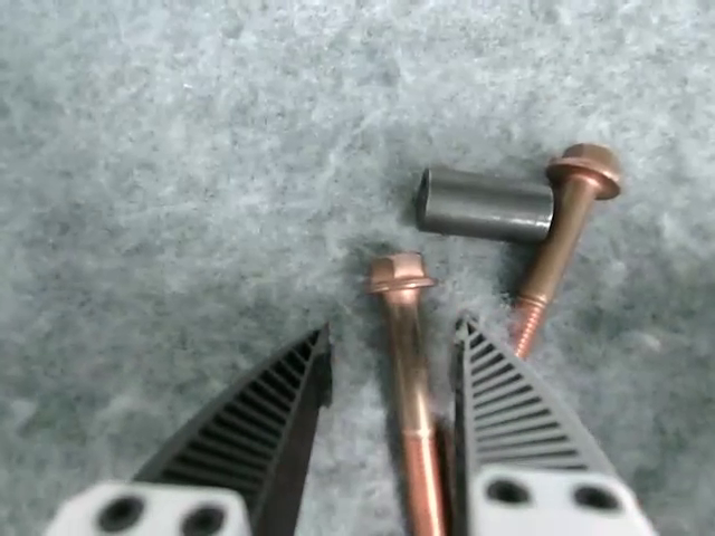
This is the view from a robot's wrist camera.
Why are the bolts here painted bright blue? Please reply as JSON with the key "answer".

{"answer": "The bolts aren't blue; they are a coppery colour."}

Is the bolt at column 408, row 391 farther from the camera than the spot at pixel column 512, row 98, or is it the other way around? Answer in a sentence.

The spot at pixel column 512, row 98 is deeper.

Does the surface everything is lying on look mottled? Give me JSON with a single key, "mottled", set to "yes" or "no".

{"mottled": "yes"}

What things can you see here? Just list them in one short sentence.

I can see two copper-coloured flanged bolts, a dark grey metal cylinder and two ridged gripper fingers on a mottled grey surface.

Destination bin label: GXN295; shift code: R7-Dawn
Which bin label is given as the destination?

GXN295

